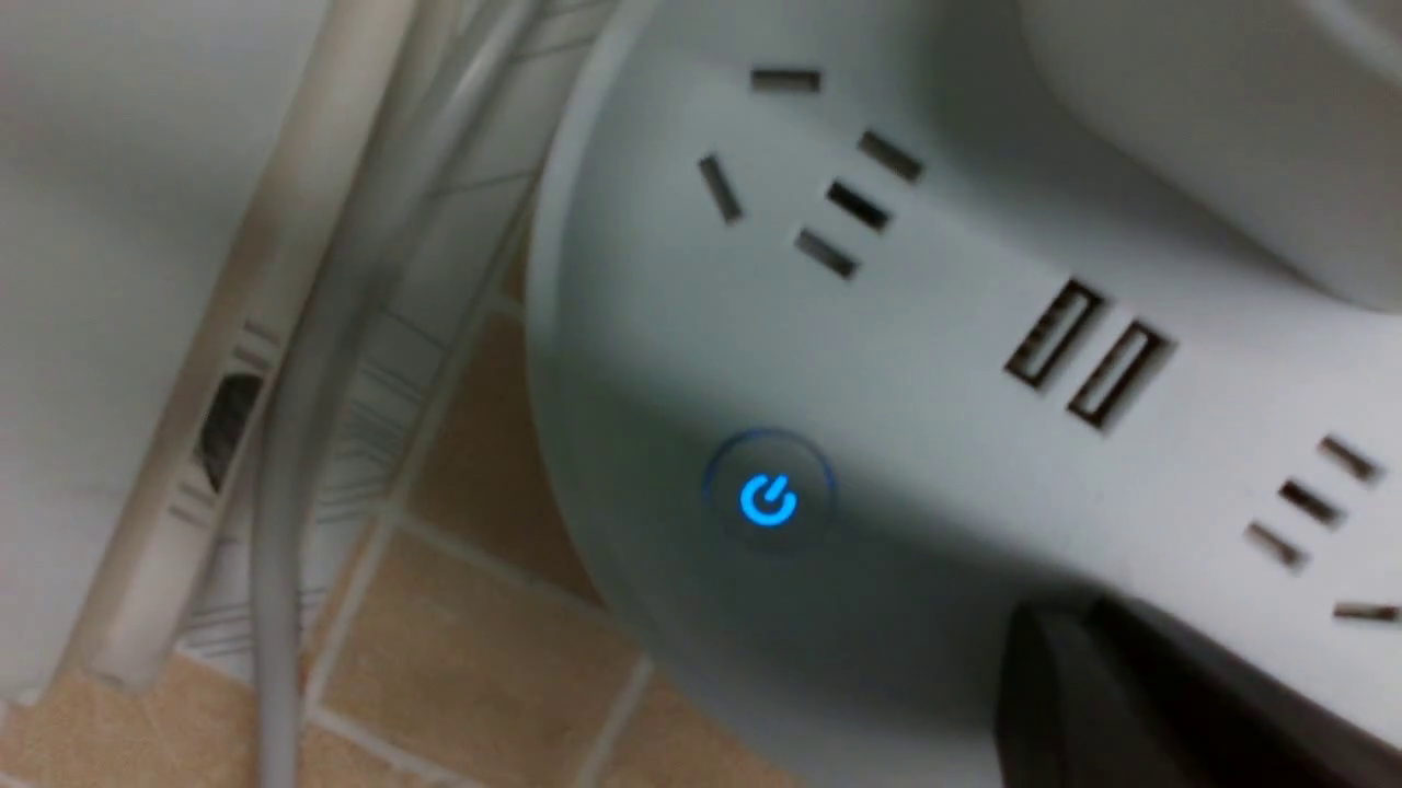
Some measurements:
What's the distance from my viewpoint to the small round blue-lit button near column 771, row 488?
122 millimetres
